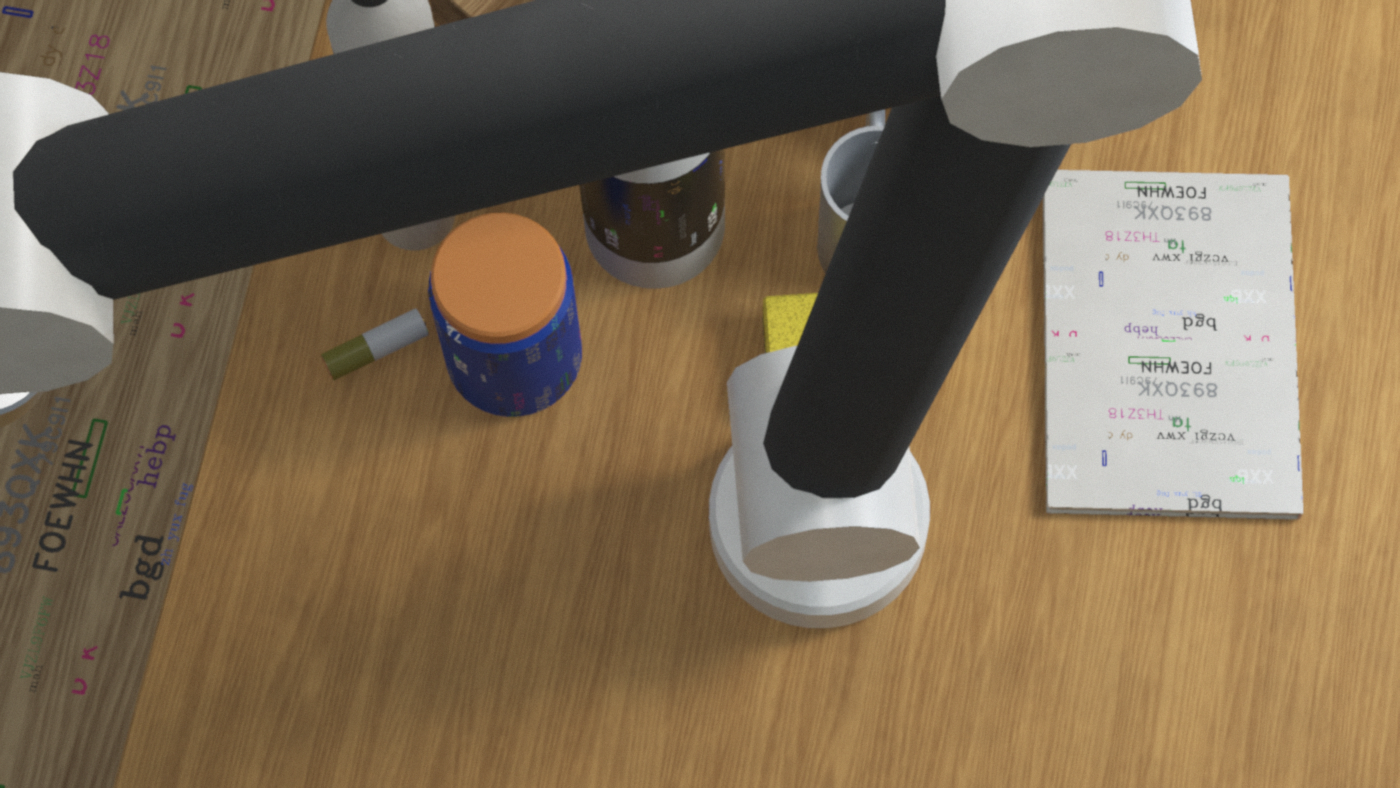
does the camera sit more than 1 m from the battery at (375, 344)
yes

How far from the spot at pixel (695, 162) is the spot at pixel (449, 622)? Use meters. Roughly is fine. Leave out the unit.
0.3

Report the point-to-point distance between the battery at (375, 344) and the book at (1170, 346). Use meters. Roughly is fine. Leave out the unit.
0.5

